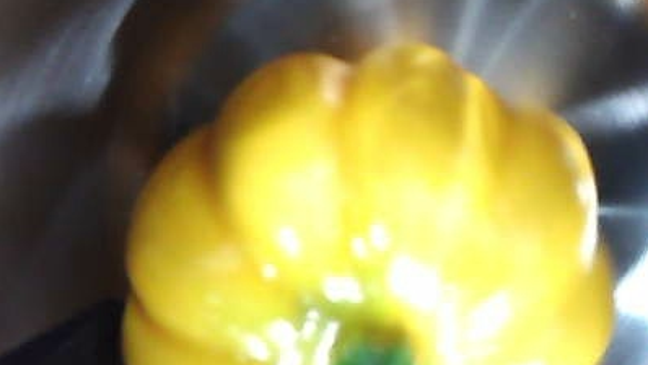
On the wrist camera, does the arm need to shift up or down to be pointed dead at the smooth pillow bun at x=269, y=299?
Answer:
not found
